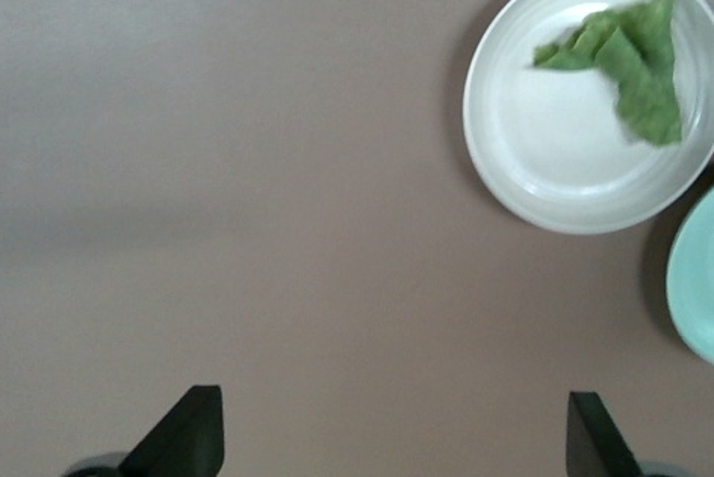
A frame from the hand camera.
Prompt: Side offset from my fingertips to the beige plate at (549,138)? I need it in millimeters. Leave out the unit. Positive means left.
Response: -99

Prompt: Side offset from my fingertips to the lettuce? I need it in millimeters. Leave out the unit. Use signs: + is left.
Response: -150

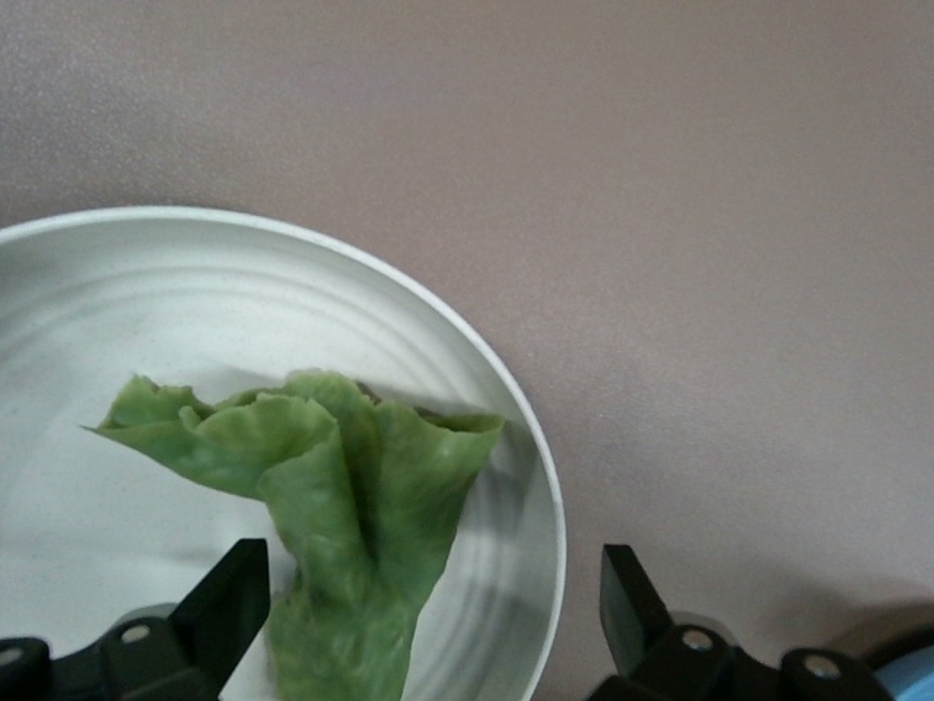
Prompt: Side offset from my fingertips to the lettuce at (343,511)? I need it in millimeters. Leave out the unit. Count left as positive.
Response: +22

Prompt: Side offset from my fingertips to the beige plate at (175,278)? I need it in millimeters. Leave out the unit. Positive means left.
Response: +66

